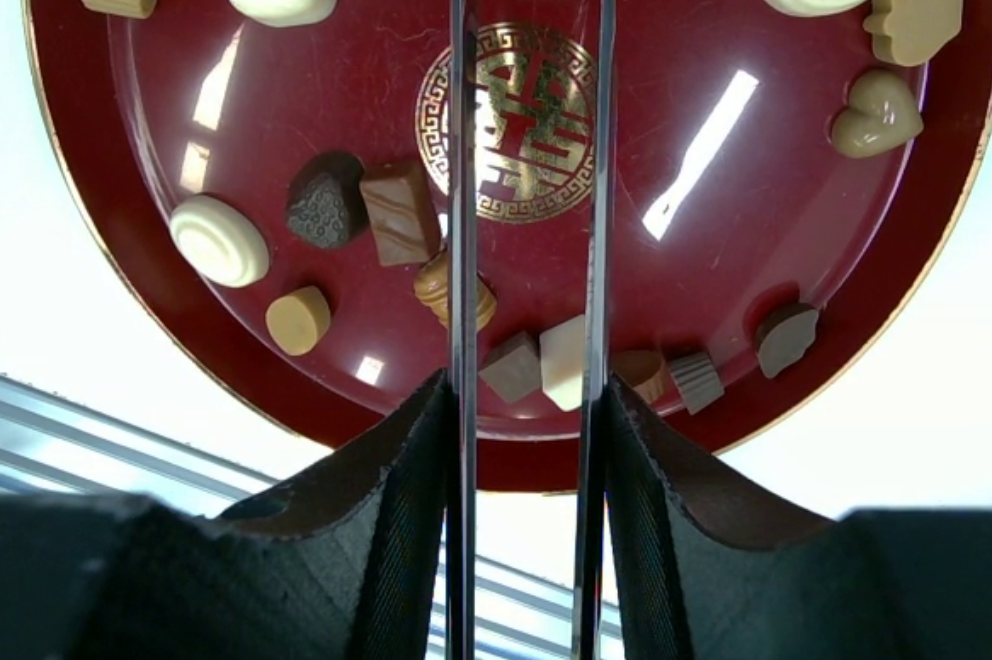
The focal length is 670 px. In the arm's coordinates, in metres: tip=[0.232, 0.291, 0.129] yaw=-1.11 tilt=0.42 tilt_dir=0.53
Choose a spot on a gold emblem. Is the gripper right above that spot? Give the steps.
Gold emblem: pixel (533, 73)
Spot straight below the gripper: (540, 219)
Error right in the picture ≈ -0.003 m
Error up in the picture ≈ 0.052 m
Picture right, in the arm's axes = (cos(yaw), sin(yaw)) = (cos(-1.11), sin(-1.11)) = (0.445, -0.896)
Picture up, in the arm's axes = (-sin(yaw), cos(yaw)) = (0.896, 0.445)
Move = error right × picture right + error up × picture up = -0.003 × (0.445, -0.896) + 0.052 × (0.896, 0.445) = (0.045, 0.026) m
New position = tip + move = (0.232, 0.291) + (0.045, 0.026) = (0.277, 0.317) m
Length of the move = √(0.045² + 0.026²) = 0.052 m
Lined up (within 0.02 m)? 0.052 ≥ 0.02, so no
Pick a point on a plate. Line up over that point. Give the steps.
Plate: pixel (182, 102)
Spot straight below the gripper: (540, 219)
Error right in the picture ≈ -0.126 m
Error up in the picture ≈ 0.041 m
Picture right, in the arm's axes = (cos(yaw), sin(yaw)) = (cos(-1.11), sin(-1.11)) = (0.445, -0.896)
Picture up, in the arm's axes = (-sin(yaw), cos(yaw)) = (0.896, 0.445)
Move = error right × picture right + error up × picture up = -0.126 × (0.445, -0.896) + 0.041 × (0.896, 0.445) = (-0.019, 0.131) m
New position = tip + move = (0.232, 0.291) + (-0.019, 0.131) = (0.213, 0.422) m
Length of the move = √((-0.019)² + 0.131²) = 0.132 m
Lined up before the move (within 0.02 m)? 0.132 ≥ 0.02, so no
